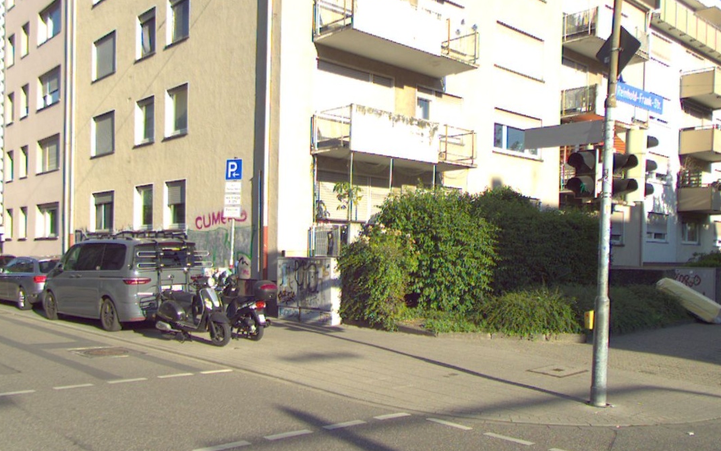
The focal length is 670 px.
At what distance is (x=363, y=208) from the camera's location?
18.5 m

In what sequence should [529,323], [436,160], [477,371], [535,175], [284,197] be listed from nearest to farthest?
[477,371] → [529,323] → [284,197] → [436,160] → [535,175]

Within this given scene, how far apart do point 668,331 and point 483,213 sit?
433 cm

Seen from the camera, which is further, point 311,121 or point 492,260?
point 311,121

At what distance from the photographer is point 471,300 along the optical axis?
14.8 m

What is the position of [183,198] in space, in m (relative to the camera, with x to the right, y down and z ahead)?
(-5.35, -0.77, 19.84)

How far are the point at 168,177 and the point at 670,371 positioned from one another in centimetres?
1508

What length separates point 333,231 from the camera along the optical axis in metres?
17.2

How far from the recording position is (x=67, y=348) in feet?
35.1

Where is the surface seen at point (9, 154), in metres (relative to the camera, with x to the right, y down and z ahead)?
(-17.58, -3.46, 32.54)

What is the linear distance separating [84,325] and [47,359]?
499 centimetres

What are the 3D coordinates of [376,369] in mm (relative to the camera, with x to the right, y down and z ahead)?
(214, 1906, 9145)

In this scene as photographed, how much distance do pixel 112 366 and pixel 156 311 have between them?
299cm

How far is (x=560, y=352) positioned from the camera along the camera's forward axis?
1115 cm

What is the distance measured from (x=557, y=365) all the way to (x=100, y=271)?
30.3 ft

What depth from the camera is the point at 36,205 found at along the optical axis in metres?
29.0

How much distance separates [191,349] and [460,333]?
5.00m

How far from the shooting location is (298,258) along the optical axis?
1519 centimetres

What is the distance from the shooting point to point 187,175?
63.9ft

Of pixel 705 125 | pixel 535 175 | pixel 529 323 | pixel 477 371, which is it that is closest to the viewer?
pixel 477 371

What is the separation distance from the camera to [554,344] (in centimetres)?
1191

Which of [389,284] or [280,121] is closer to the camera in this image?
[389,284]

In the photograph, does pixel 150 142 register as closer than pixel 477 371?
No
